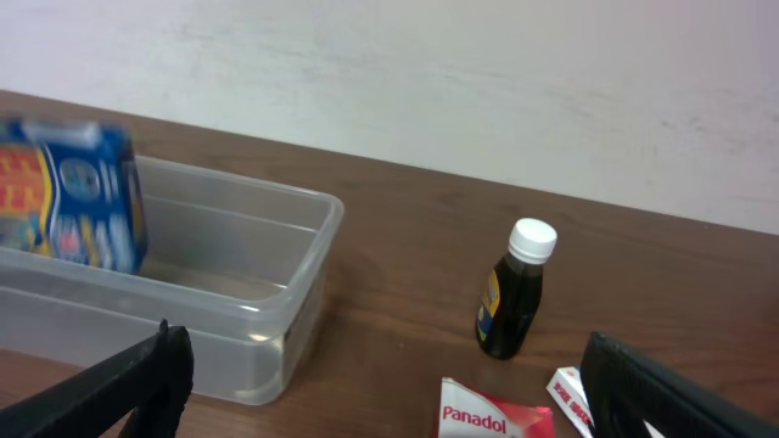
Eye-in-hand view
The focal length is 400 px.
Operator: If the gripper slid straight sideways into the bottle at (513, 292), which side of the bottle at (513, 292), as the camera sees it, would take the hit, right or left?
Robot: left
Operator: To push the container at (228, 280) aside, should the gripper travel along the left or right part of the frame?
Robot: left
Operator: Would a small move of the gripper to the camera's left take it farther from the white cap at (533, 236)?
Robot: yes
